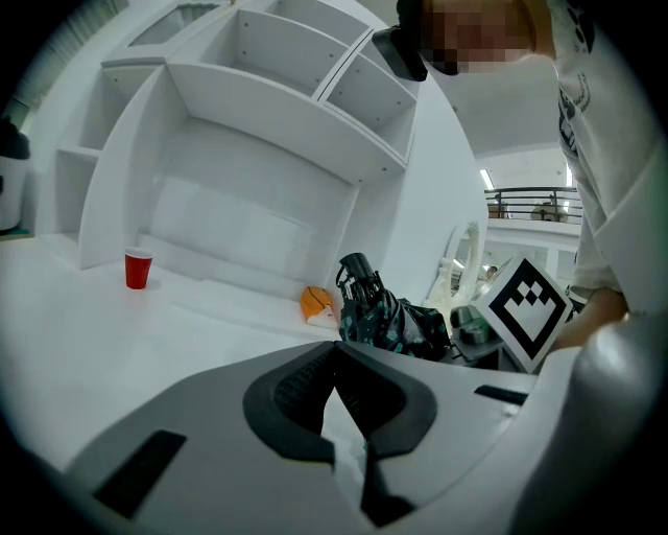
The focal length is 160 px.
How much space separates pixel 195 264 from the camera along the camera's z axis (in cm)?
42.8

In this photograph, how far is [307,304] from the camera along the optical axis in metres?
0.474

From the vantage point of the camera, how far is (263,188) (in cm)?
48.7

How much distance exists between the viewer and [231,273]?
48.3 centimetres

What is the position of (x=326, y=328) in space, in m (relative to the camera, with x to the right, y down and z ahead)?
(-0.019, 0.180, 0.432)

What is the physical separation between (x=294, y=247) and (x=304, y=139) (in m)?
0.362

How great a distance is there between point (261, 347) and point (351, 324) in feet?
0.784

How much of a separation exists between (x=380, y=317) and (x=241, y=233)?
52.7 centimetres

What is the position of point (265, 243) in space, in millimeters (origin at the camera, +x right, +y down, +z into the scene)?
(-234, -76, 522)

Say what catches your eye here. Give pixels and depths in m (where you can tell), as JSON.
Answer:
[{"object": "umbrella", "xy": [391, 313], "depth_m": 0.112}, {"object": "red cup", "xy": [137, 270]}, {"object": "tabletop", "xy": [104, 335]}]

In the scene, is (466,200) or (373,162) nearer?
(373,162)

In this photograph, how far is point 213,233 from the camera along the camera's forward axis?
44.4 centimetres

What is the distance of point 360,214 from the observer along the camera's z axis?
55.5cm

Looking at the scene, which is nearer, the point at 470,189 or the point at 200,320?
the point at 200,320

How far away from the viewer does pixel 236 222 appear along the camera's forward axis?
471mm

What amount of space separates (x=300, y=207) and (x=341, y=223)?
177 millimetres

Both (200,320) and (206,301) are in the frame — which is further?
(206,301)

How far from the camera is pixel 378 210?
18.59 inches
